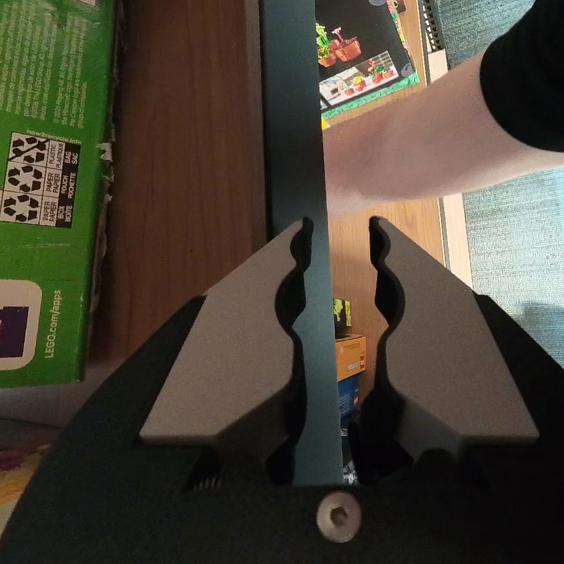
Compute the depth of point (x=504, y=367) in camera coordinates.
Maybe 69 millimeters.

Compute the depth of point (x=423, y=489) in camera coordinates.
Maybe 51 millimeters.

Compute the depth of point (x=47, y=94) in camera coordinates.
Maybe 153 millimeters.

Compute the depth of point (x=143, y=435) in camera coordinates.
Maybe 69 millimeters.

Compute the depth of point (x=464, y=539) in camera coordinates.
Maybe 46 millimeters.

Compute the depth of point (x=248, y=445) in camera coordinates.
Maybe 70 millimeters.

